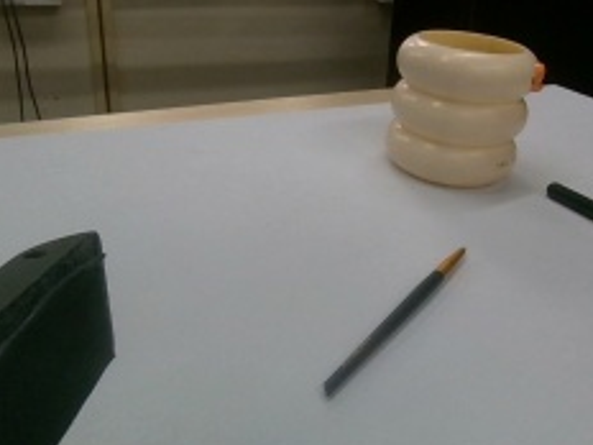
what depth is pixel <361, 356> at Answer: ~24.4 cm
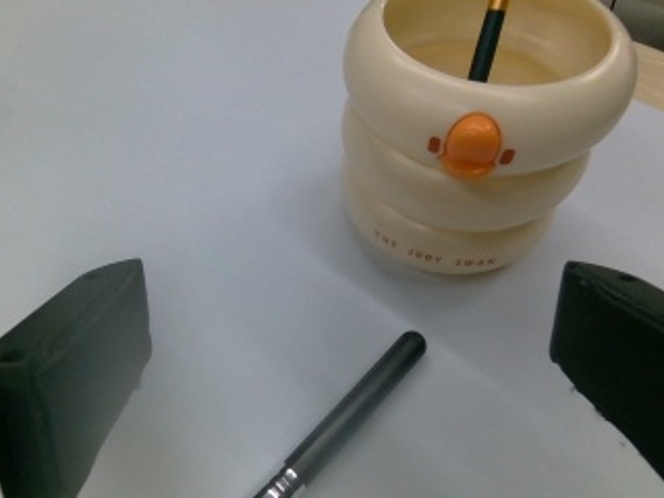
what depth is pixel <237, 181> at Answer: ~25.0 cm
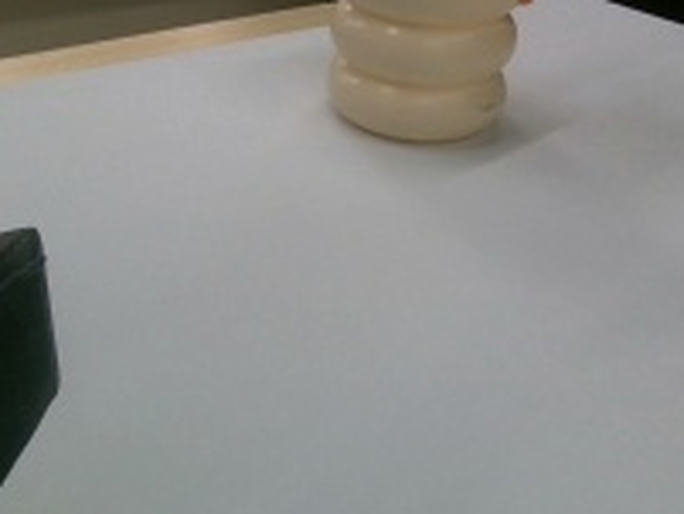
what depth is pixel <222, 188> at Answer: ~34.7 cm
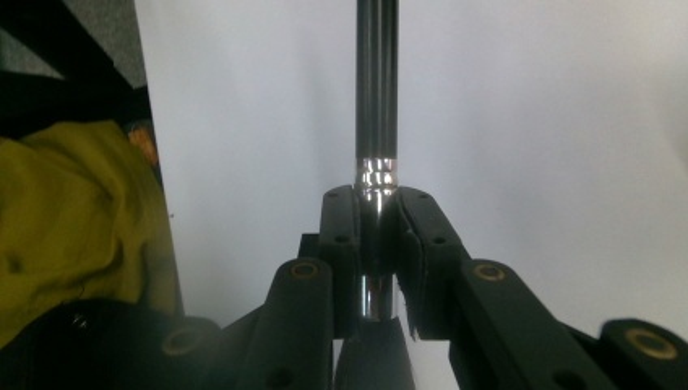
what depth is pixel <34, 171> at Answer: ~28.9 cm
